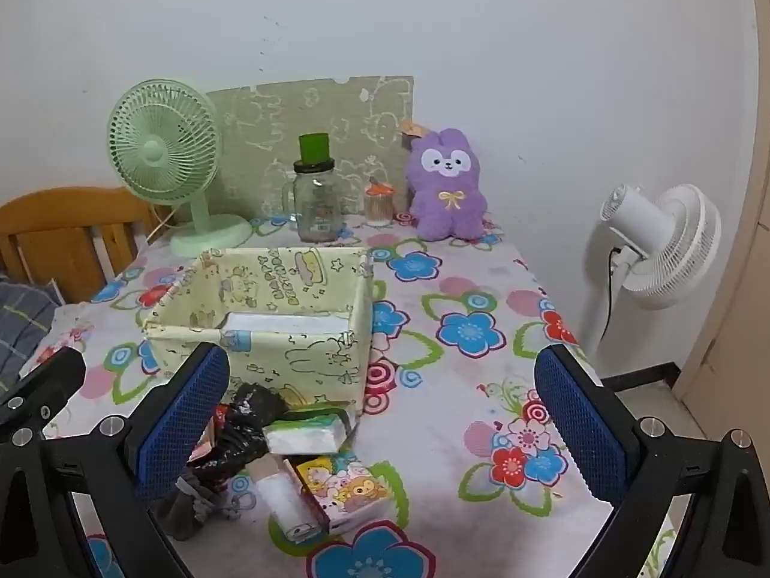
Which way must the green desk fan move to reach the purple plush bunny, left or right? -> right
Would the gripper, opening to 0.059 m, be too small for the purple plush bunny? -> yep
